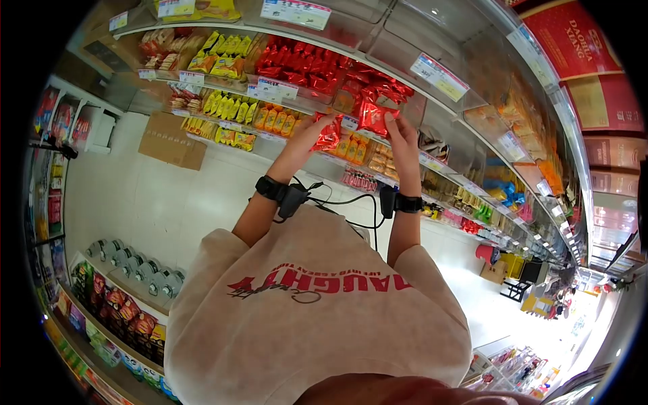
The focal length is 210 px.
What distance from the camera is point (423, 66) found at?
0.821 feet

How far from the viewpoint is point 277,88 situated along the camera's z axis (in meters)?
0.43

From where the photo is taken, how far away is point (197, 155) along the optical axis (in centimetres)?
117.6

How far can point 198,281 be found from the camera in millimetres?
214

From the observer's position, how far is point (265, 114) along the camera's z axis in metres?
0.73

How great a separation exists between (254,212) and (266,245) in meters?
0.06

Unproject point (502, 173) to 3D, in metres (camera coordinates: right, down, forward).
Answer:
(0.703, -0.146, 0.674)

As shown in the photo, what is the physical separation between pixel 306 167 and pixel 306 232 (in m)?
0.76

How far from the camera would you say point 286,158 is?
0.36 meters

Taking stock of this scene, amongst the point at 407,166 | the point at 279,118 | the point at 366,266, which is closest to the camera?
the point at 366,266

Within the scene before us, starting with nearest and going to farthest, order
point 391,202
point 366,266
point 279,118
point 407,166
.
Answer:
point 366,266 < point 407,166 < point 391,202 < point 279,118

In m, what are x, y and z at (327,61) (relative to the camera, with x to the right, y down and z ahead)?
(-0.029, -0.400, 0.465)

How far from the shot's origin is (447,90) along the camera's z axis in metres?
0.27

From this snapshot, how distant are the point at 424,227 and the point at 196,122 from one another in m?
1.76

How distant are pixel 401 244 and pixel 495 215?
3.573 ft

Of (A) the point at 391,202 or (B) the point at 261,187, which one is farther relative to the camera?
(A) the point at 391,202

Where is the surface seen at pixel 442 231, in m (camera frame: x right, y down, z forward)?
(0.933, 0.215, 1.694)

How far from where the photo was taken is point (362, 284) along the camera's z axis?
288 millimetres

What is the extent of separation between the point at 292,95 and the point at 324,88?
88 millimetres

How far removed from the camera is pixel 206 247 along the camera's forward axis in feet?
0.95

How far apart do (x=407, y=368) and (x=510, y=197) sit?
922mm

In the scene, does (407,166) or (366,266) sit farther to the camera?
(407,166)
